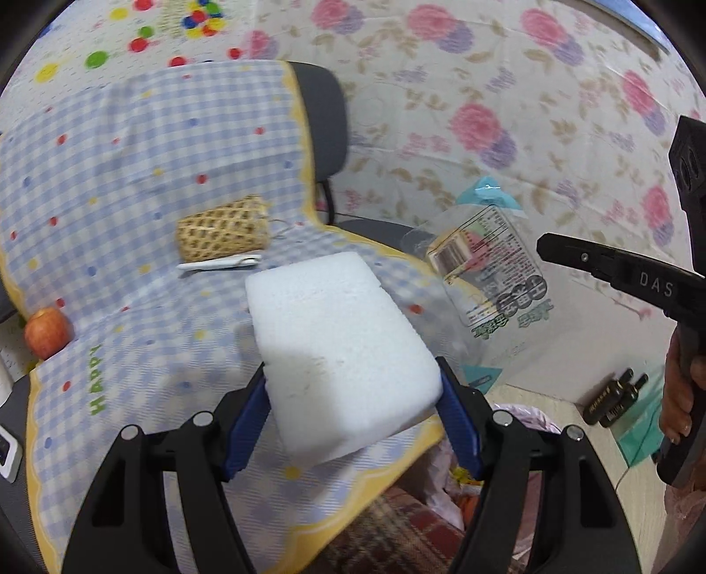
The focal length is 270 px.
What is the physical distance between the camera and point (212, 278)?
33.3 centimetres

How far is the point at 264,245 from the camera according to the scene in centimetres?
40.0

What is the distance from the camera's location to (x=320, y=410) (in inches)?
3.57

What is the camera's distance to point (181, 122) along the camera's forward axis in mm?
285

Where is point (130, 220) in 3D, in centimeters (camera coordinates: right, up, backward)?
(-31.6, 11.0, -27.9)

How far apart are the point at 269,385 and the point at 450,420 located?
69mm

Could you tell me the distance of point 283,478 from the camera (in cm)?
16.5

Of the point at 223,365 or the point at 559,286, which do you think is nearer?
the point at 223,365

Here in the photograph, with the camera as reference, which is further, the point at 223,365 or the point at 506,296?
the point at 223,365

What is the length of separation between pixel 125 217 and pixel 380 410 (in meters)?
0.41

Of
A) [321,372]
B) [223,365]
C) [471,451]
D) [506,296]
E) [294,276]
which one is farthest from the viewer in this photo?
[223,365]

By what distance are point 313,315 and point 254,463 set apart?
4.95 inches

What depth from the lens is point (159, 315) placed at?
27.3 centimetres

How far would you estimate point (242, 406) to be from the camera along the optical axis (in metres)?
0.08

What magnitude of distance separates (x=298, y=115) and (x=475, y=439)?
0.53 metres

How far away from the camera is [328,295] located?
133 mm

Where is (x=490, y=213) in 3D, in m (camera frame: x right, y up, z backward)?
(0.102, 0.062, -0.177)
